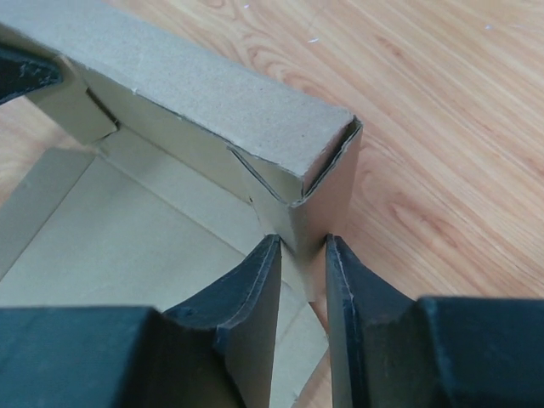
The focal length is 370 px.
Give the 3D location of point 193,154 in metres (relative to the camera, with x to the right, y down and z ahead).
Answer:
(-0.048, -0.031, 0.230)

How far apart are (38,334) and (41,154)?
0.31 m

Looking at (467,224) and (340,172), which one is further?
(467,224)

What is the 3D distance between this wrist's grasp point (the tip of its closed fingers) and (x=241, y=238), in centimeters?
9.7

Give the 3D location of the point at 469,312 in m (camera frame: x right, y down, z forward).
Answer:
(0.018, 0.010, 0.032)

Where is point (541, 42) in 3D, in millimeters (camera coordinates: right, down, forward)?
(187, -112, 236)

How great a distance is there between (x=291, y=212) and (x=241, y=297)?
4.6cm

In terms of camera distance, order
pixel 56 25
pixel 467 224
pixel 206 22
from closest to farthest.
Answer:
pixel 56 25 < pixel 467 224 < pixel 206 22

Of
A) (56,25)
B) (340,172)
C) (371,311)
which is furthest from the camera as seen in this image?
(56,25)

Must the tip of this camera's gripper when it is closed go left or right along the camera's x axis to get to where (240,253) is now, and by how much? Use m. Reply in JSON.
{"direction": "left", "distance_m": 0.026}

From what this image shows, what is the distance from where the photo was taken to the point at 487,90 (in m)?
0.24

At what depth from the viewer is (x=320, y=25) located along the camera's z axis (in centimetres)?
27.3

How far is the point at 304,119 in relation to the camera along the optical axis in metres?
0.11

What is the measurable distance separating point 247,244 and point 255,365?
6.36 inches

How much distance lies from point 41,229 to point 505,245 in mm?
316

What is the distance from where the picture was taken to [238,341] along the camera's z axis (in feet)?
0.20

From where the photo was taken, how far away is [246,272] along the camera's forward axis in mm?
103

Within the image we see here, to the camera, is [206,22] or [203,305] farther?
[206,22]

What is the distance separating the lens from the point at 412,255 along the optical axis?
0.729ft

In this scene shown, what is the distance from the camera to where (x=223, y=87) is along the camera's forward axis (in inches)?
4.95

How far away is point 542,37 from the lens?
0.24m

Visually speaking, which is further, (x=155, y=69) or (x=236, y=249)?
(x=236, y=249)

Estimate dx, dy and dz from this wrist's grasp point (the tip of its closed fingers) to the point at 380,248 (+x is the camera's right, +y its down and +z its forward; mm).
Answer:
(63, 11, 78)

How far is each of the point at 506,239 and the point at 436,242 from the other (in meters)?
0.04

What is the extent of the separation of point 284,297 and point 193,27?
0.726 feet

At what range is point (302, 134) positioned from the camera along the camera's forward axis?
0.366ft

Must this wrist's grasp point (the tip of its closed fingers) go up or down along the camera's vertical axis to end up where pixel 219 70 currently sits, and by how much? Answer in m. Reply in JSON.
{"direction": "up", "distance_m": 0.064}
